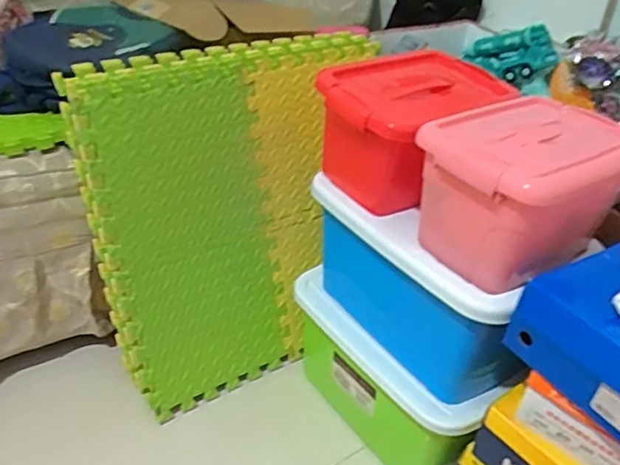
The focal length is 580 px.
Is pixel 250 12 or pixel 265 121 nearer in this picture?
pixel 265 121

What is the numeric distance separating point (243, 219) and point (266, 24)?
1.457 feet

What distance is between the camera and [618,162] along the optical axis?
68.8 cm

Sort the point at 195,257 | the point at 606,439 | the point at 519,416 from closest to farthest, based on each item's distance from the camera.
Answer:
the point at 606,439 → the point at 519,416 → the point at 195,257

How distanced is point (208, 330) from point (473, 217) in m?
0.572

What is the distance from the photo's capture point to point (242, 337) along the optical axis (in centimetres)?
110.5

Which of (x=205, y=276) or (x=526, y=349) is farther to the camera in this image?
(x=205, y=276)

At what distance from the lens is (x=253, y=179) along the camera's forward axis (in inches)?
40.73

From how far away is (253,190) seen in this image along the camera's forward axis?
1.042 m

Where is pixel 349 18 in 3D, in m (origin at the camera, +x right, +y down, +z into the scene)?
(0.098, -0.533, 1.435)

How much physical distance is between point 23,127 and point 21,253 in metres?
0.228

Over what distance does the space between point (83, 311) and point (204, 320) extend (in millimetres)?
254

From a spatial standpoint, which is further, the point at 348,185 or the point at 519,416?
the point at 348,185

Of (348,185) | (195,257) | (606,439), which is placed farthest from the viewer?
(195,257)

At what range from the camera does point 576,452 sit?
0.686 m

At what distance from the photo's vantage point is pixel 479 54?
1.212 meters

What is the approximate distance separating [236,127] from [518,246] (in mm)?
520

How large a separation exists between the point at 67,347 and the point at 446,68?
2.933ft

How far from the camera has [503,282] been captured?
71.3cm

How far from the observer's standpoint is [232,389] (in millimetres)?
1113

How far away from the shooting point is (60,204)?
98.6cm

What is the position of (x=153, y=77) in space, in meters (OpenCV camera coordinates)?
(-0.253, -0.251, 0.922)

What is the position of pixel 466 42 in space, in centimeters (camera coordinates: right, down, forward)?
(33.4, -40.7, 124.6)
